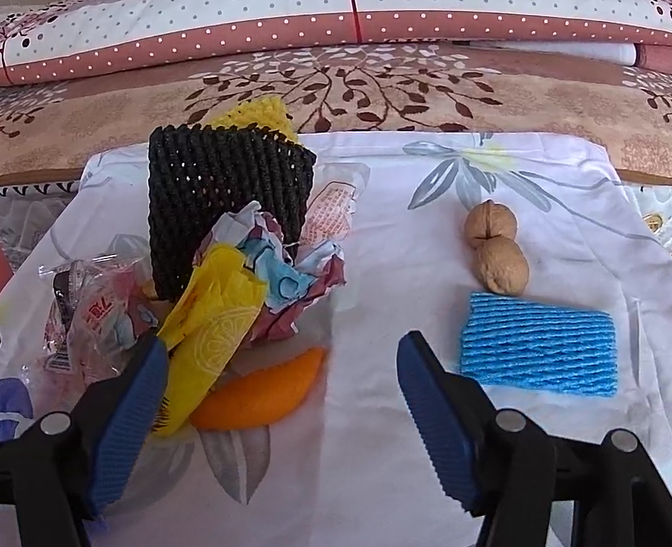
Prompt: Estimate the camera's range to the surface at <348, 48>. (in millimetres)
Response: 528

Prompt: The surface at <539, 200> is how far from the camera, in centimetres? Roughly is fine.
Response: 30

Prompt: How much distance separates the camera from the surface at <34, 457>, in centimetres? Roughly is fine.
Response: 6

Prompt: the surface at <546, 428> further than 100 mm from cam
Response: yep

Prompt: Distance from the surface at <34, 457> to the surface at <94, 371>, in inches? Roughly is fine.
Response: 5

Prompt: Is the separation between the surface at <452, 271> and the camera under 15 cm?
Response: nope

